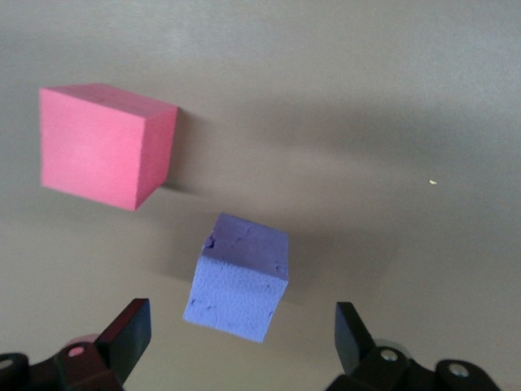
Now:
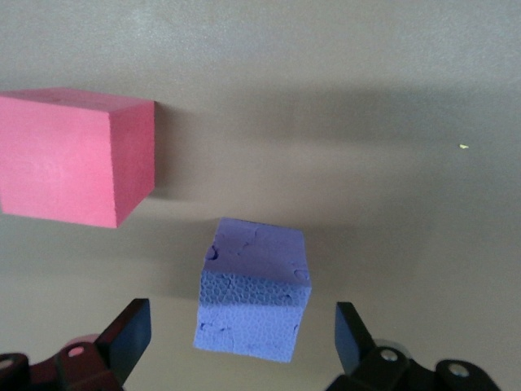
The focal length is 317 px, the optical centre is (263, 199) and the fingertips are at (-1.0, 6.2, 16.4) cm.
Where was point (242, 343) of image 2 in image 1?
[224, 320]
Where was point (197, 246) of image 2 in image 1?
[197, 234]
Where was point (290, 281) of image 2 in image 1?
[271, 274]
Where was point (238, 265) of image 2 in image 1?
[230, 255]
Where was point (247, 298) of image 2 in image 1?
[234, 284]
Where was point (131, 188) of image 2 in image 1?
[150, 179]
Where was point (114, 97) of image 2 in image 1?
[145, 99]
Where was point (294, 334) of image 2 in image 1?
[268, 319]
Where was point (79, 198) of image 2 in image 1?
[108, 182]
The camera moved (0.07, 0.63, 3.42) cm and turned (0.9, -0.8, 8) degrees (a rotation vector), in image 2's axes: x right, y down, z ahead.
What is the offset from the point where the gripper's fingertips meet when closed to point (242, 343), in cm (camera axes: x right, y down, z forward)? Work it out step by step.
Match in image 1: (224, 320)
Lens distortion: small
Corrected for the turn = (224, 320) rotated by (-0.9, 0.8, -8) degrees = (246, 330)
Parallax in y = 330 - 343 = -13 px
Pixels from centre = 330 - 199 = 131 px
Depth = (focal length * move down - pixels from centre * move ahead) / parallax = (317 * 0.63 - 131 * 3.42) / (-13) = (199.71 - 448.02) / (-13) = -248.31 / (-13) = 19.1 cm
Right of the camera = (x - centre x) * depth / focal length = (242 - 263) * 19.1 / 317 = -1.3 cm
Down from the camera = (y - centre y) * depth / focal length = (343 - 199) * 19.1 / 317 = 8.7 cm
From the fingertips = (right, down, depth) - fingertips = (-1.3, 8.7, 19.1) - (-1.0, 6.2, 16.4) = (-0.3, 2.5, 2.7) cm
Between the fingers? no
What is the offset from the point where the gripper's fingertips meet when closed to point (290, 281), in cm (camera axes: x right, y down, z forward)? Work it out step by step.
Match in image 1: (271, 274)
Lens distortion: small
Corrected for the turn = (271, 274) rotated by (-0.9, 0.8, -8) degrees = (286, 277)
Parallax in x = 286 - 290 = -4 px, too small to triangulate
Depth ~ 17.2 cm
Right of the camera = (x - centre x) * depth / focal length = (290 - 263) * 17.2 / 317 = 1.5 cm
Down from the camera = (y - centre y) * depth / focal length = (281 - 199) * 17.2 / 317 = 4.4 cm
From the fingertips = (right, down, depth) - fingertips = (1.5, 4.4, 17.2) - (-1.0, 6.2, 16.4) = (2.5, -1.8, 0.8) cm
Between the fingers? maybe
